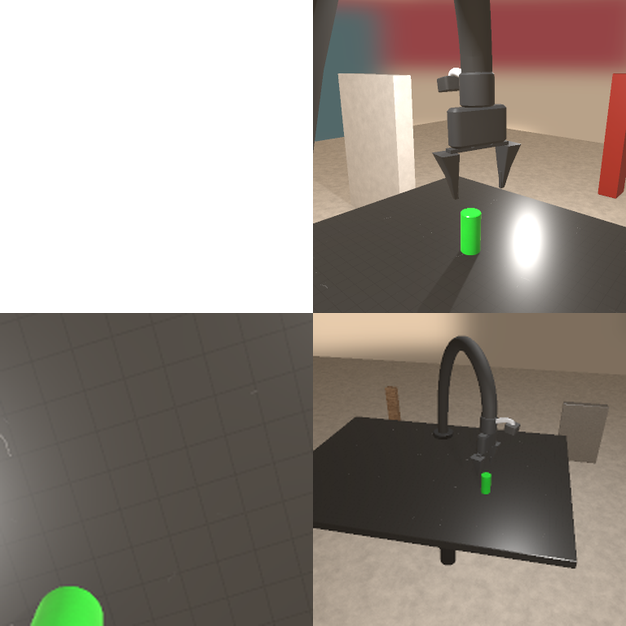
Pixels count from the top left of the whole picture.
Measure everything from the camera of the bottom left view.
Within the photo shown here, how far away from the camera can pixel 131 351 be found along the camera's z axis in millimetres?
250

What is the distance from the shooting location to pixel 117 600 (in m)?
0.253

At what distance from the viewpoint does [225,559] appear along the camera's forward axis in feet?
0.847

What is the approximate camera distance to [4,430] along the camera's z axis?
0.245 metres

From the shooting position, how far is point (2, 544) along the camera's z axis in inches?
9.68
